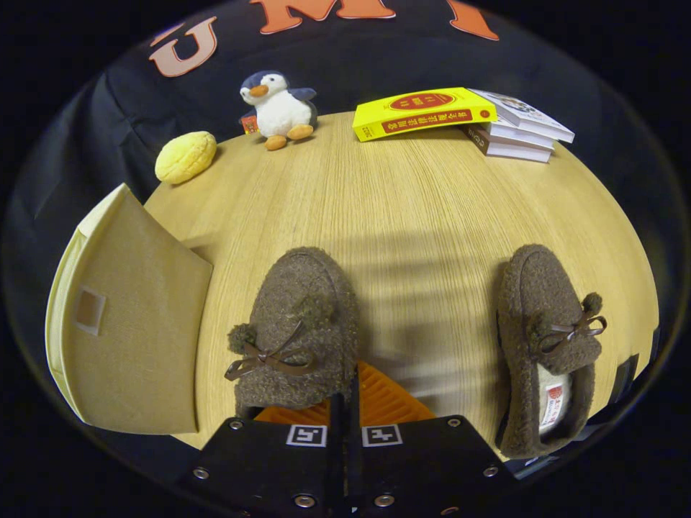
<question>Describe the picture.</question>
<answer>A gripper is at a brown fuzzy shoe on a wooden table, with the matching shoe to the right, a beige fabric box to the left, and a yellow plush object, a penguin toy and a stack of books behind.</answer>
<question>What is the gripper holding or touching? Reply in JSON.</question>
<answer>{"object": "brown fuzzy shoe"}</answer>
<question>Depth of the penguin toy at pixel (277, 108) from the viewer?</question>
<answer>Roughly 37.9 centimeters</answer>
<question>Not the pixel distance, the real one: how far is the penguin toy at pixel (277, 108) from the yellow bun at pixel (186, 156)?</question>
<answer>Roughly 24.1 centimeters</answer>
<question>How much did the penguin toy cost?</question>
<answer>I can't tell the penguin toy's price from the photo.</answer>
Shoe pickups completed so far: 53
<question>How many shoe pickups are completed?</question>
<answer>53 shoe pickups have been completed so far.</answer>
